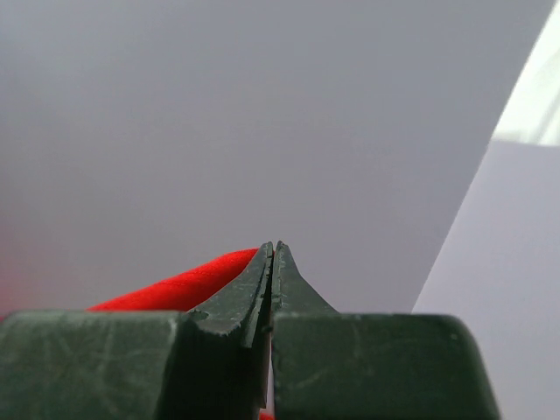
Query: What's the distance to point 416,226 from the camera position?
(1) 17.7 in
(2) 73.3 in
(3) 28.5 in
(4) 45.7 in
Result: (3)
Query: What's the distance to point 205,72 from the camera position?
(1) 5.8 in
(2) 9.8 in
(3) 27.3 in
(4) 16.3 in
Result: (3)
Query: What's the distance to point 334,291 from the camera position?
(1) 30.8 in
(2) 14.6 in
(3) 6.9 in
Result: (1)
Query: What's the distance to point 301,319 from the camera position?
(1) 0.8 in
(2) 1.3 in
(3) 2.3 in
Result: (2)
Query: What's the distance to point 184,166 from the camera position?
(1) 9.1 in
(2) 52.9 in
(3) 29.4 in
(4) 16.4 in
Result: (3)
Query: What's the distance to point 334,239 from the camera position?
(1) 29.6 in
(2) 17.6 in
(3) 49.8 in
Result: (1)
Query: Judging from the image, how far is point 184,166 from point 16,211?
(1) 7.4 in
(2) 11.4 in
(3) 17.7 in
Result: (3)
